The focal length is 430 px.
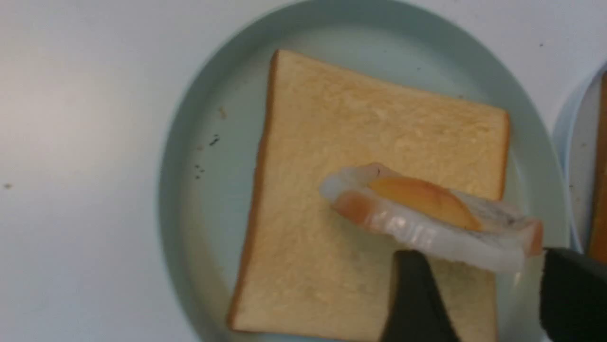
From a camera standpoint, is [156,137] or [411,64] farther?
[411,64]

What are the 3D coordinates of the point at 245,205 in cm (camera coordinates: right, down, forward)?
(-2.8, 1.1, 18.1)

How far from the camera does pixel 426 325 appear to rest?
84mm

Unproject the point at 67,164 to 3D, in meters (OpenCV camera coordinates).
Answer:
(-0.095, -0.006, 0.167)

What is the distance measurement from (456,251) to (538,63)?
0.550 feet

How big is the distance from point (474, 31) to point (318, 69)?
0.348 ft

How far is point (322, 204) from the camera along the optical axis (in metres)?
0.172

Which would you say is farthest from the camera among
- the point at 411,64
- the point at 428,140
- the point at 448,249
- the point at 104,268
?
the point at 411,64

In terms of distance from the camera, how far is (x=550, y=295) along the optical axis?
0.103 metres

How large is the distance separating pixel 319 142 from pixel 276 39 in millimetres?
50

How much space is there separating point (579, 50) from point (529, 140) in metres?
0.083

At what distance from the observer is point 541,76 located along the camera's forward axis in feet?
0.797

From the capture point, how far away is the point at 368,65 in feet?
0.677

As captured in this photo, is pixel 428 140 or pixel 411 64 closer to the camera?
pixel 428 140

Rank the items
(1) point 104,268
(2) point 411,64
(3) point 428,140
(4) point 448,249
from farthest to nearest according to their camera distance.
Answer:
1. (2) point 411,64
2. (3) point 428,140
3. (1) point 104,268
4. (4) point 448,249

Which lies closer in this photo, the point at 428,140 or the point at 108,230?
the point at 108,230

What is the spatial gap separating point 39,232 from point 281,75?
11.0cm

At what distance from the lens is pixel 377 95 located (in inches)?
7.29

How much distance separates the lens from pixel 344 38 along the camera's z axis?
0.665ft

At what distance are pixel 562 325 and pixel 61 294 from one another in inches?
6.44

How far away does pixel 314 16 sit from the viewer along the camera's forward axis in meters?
0.189

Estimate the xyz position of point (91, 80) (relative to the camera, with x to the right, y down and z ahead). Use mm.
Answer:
(-88, -39, 173)

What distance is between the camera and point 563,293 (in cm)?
9.6
